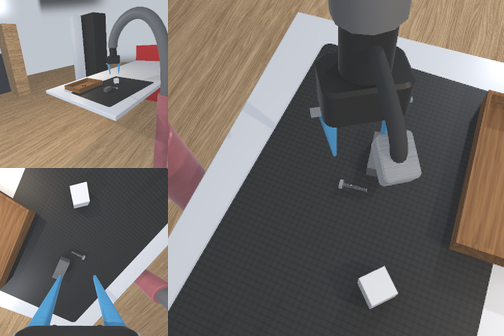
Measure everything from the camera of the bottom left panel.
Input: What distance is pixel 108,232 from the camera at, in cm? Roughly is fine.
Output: 25 cm.
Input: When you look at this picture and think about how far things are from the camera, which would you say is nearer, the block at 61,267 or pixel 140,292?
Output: The block at 61,267.
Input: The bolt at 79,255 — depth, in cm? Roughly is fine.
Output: 25 cm.
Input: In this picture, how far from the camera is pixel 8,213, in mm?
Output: 206 mm.
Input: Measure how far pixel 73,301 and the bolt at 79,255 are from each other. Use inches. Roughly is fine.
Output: 8 in.
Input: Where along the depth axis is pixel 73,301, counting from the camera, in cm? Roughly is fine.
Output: 32 cm.
